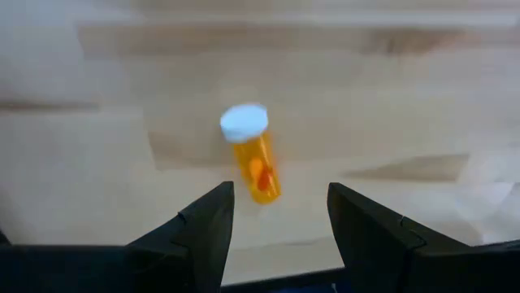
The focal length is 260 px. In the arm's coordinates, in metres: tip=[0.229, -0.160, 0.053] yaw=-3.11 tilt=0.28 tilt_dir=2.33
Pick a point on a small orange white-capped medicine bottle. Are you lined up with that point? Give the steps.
Small orange white-capped medicine bottle: pixel (253, 159)
Going straight down, the gripper lands at: (258, 124)
Error right in the picture: about -0.004 m
Error up in the picture: about -0.025 m
Picture right, in the arm's axes = (cos(yaw), sin(yaw)) = (cos(-3.11), sin(-3.11)) = (-1.000, -0.032)
Picture up, in the arm's axes = (-sin(yaw), cos(yaw)) = (0.032, -1.000)
Move = error right * picture right + error up * picture up = -0.004 * (-1.000, -0.032) + (-0.025) * (0.032, -1.000) = (0.003, 0.025) m
New position = tip + move = (0.229, -0.160) + (0.003, 0.025) = (0.232, -0.135) m
Length of the move = sqrt(0.003^2 + 0.025^2) = 0.025 m
Lined up (within 0.02 m)? 0.025 >= 0.02, so no
